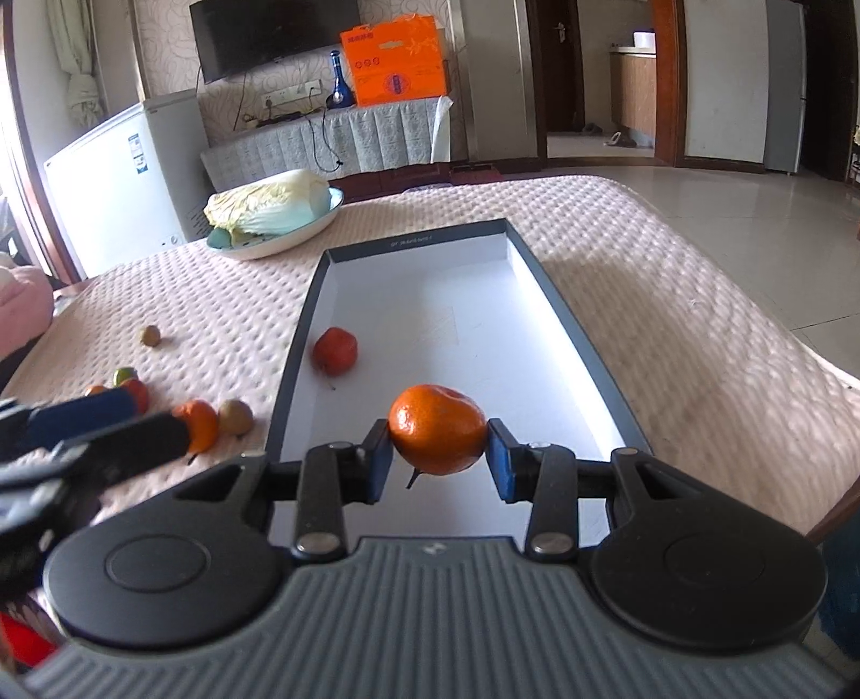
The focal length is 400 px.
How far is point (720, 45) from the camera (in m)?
1.526
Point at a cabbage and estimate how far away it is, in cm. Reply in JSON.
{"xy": [285, 202], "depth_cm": 45.6}
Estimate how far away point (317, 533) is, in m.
0.058
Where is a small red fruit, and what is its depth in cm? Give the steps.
Pixel: (336, 350)
Endpoints: (321, 370), (350, 333)
Size in pixels = sqrt((350 - 321)**2 + (370 - 333)**2) = 47 px
True size ~ 3.2 cm
Depth = focal length * true size / size in pixels = 400 * 3.2 / 47 = 27.2 cm
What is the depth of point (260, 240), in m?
0.513
